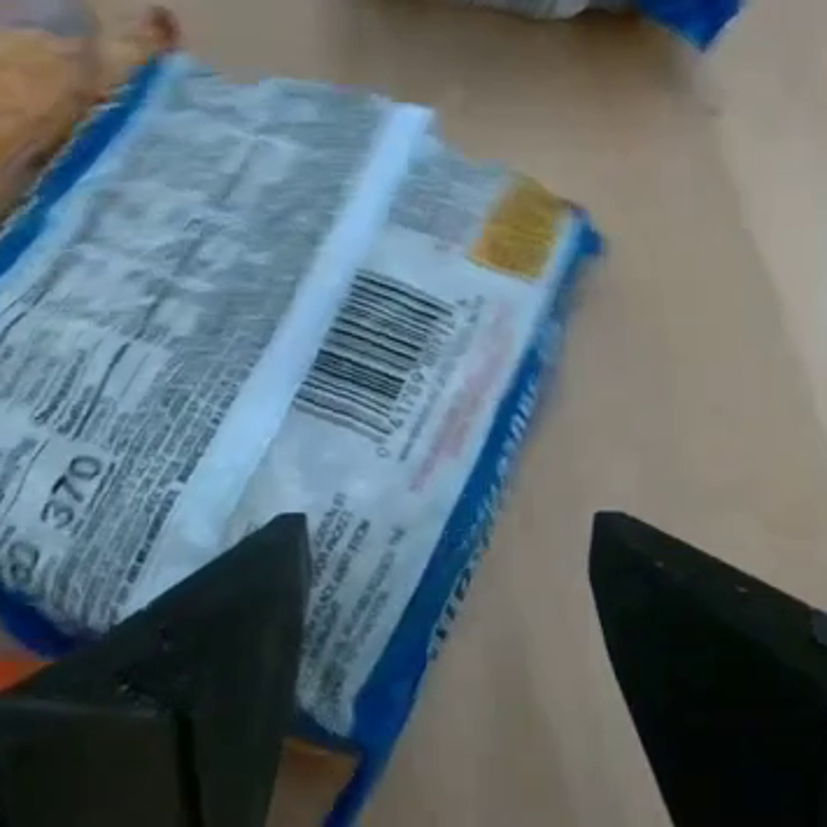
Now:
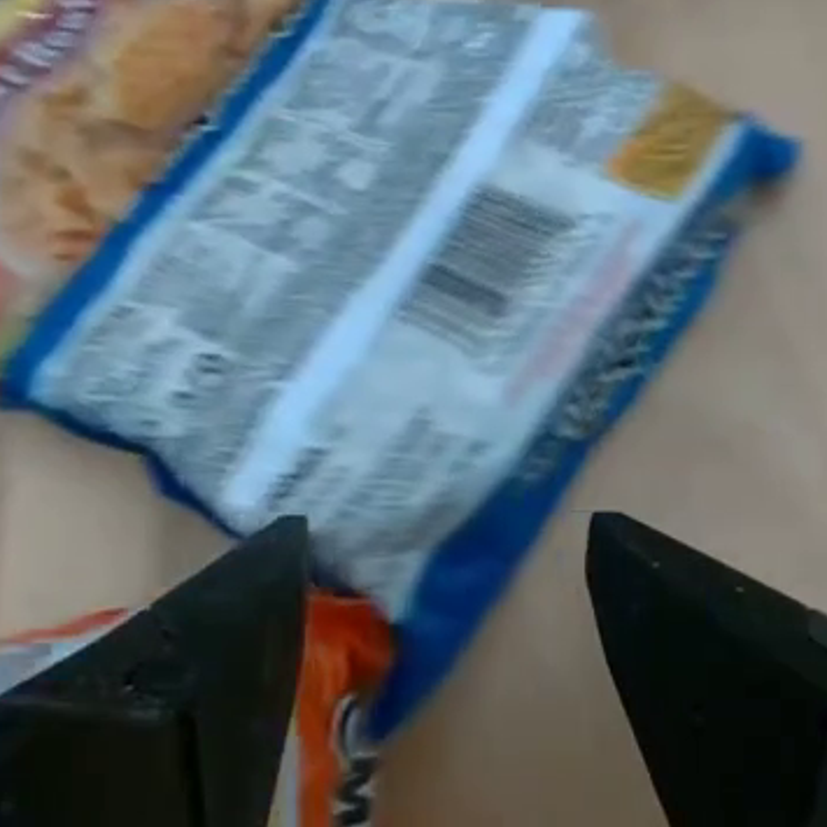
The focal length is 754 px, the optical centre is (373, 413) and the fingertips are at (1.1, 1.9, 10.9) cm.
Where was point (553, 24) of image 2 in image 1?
[407, 117]
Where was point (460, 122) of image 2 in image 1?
[326, 203]
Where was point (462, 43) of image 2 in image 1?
[313, 125]
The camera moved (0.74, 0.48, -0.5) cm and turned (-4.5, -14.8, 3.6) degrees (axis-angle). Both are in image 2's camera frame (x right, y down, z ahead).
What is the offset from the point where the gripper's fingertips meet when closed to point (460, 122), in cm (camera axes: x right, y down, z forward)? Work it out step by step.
In image 1: (326, 203)
Lens distortion: small
Corrected for the turn = (326, 203) rotated by (4.5, 14.8, -3.6) degrees = (508, 131)
Shift in x = 508 - 460 = 48 px
Pixels from centre = 508 - 373 = 135 px
Depth = (focal length × move right - pixels from centre × move ahead) / shift = (754 × 0.74 - 135 × (-0.5)) / 48 = (557.96 - (-67.5)) / 48 = 625.46 / 48 = 13.0 cm
Right of the camera = (x - centre x) × depth / focal length = (460 - 373) × 13.0 / 754 = 1.5 cm
Down from the camera = (y - centre y) × depth / focal length = (122 - 413) × 13.0 / 754 = -5.0 cm
From the fingertips = (right, down, depth) - fingertips = (1.5, -5.0, 13.0) - (1.1, 1.9, 10.9) = (0.4, -6.9, 2.1) cm
If I closed now, would that point be between the fingertips? no
